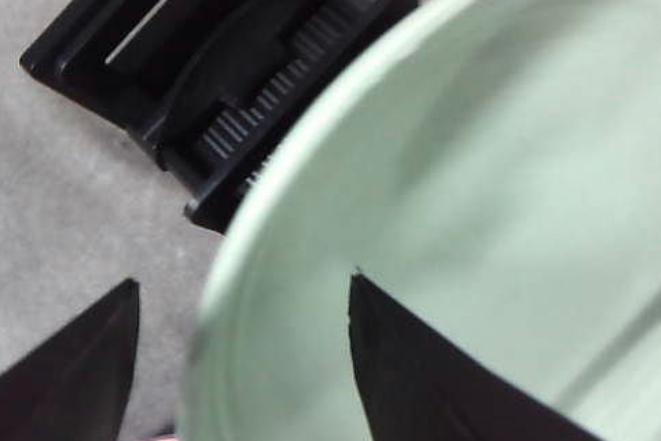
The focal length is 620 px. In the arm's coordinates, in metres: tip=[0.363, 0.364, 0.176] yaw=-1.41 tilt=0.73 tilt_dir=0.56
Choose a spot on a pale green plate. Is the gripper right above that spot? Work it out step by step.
Pale green plate: pixel (481, 164)
Where the gripper would land: (245, 297)
Offset right in the picture ≈ 0.048 m
Offset up in the picture ≈ 0.036 m
Picture right, in the arm's axes = (cos(yaw), sin(yaw)) = (cos(-1.41), sin(-1.41)) = (0.160, -0.987)
Picture up, in the arm's axes = (-sin(yaw), cos(yaw)) = (0.987, 0.160)
Move = offset right × picture right + offset up × picture up = 0.048 × (0.160, -0.987) + 0.036 × (0.987, 0.160) = (0.043, -0.042) m
Target = tip + move = (0.363, 0.364) + (0.043, -0.042) = (0.406, 0.322) m
Length of the move = √(0.043² + (-0.042)²) = 0.060 m
Lined up (within 0.02 m)? 0.060 ≥ 0.02, so no
